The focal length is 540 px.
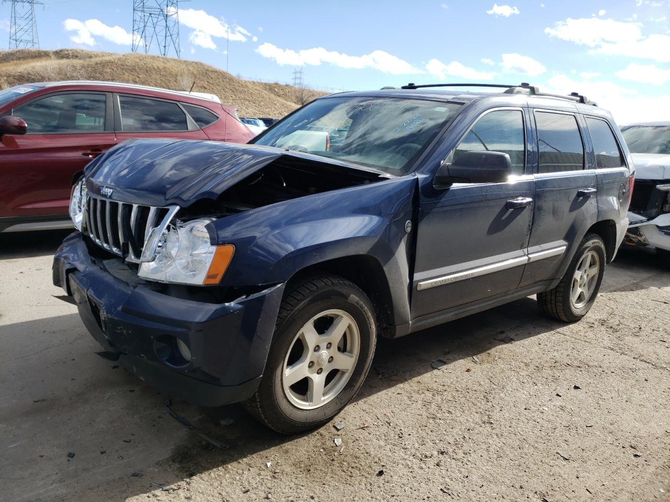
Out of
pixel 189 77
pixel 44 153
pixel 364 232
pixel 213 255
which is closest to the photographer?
pixel 213 255

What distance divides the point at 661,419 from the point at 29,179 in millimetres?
5947

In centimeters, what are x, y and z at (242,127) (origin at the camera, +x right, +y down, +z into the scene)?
(-122, -163, 716)

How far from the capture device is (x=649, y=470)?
2.86 meters

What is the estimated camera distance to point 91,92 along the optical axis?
6117 millimetres

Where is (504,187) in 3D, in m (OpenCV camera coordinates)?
(1.14, -0.42, 3.66)

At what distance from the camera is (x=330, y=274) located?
111 inches

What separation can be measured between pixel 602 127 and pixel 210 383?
420 centimetres

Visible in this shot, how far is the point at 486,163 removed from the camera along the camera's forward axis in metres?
3.07

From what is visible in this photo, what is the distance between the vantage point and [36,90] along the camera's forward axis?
5.81 m

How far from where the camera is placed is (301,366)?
278 centimetres

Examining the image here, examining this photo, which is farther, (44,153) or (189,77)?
(189,77)

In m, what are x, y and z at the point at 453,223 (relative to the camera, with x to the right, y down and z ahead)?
(0.72, -0.17, 3.32)

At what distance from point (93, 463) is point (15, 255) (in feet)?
13.6

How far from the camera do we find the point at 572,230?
14.4 feet

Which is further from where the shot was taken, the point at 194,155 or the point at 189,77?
the point at 189,77

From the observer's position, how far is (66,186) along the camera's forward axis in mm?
5844

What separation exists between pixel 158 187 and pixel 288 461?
58.5 inches

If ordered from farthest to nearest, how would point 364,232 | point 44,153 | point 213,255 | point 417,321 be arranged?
point 44,153 → point 417,321 → point 364,232 → point 213,255

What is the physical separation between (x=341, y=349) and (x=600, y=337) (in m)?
2.81

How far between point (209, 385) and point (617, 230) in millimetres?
4135

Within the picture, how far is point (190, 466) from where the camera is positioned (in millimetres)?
2578

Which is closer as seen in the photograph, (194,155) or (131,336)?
(131,336)
